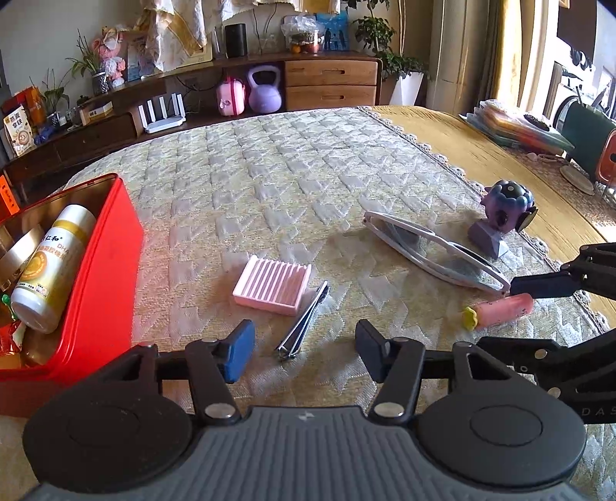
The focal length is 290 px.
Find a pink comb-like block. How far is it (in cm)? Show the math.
Pixel: (270, 286)
Endpoints: (240, 277), (304, 291)
Size in the image = √((304 - 240)² + (291 - 277)²) = 66 px
True size ≈ 4.3 cm
Distance from the camera = focal length × true size / size in the image = 290 × 4.3 / 66 = 18.9 cm
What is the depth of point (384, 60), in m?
1.241
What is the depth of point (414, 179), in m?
0.289
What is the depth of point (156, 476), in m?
0.035
